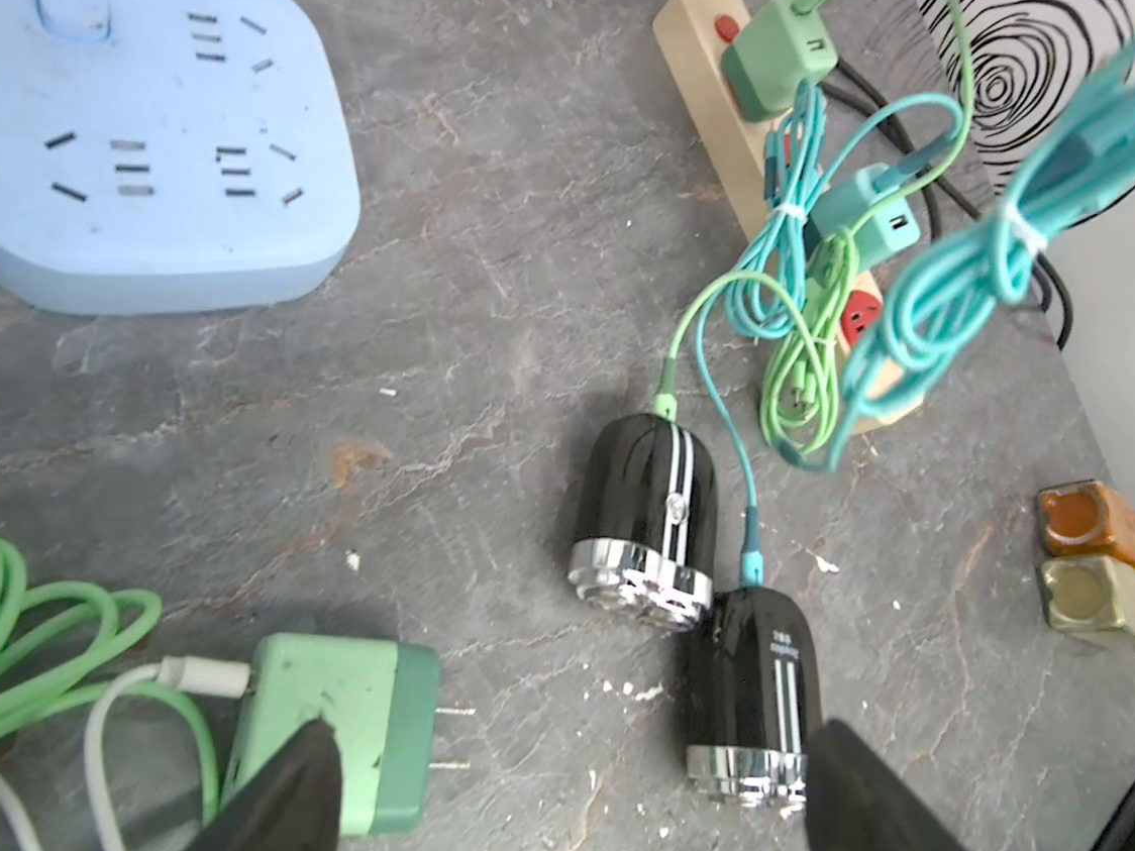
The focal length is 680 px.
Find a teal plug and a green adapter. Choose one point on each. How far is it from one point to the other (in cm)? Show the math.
Teal plug: at (842, 206), depth ~ 32.1 cm
Green adapter: at (365, 685), depth ~ 17.3 cm
Offset in the image plane ~ 23.1 cm
Depth offset = 32.1 - 17.3 = 14.8 cm
Straight-line distance = sqrt(offset in the image plane**2 + depth offset**2) = sqrt(23.1**2 + 14.8**2) = 27.4 cm
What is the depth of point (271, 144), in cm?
20.1
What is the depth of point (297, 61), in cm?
21.6
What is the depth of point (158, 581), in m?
0.177
